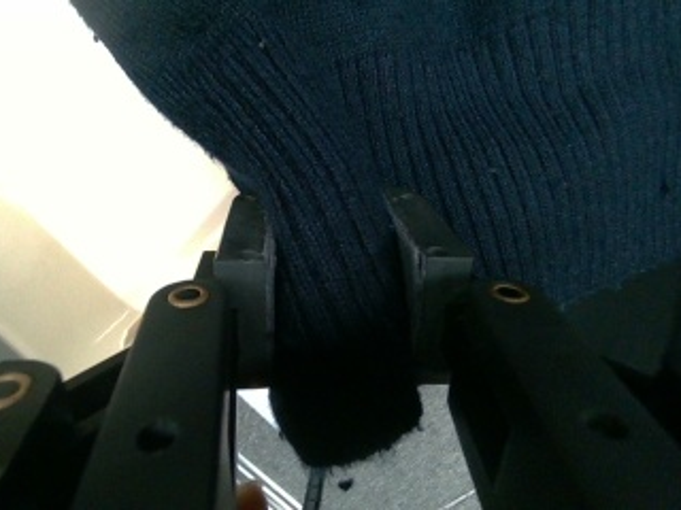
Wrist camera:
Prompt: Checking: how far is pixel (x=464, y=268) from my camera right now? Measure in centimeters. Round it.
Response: It's roughly 9 cm from the lens.

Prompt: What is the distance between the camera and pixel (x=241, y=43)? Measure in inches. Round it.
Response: Maybe 4 in.

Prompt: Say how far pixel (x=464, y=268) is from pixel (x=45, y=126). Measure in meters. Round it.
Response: Somewhere around 0.23 m.

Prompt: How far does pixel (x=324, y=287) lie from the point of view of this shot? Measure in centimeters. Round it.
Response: It's 10 cm away.

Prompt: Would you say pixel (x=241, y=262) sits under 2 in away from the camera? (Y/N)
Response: N

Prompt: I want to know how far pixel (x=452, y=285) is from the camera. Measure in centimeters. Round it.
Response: About 9 cm from the camera.

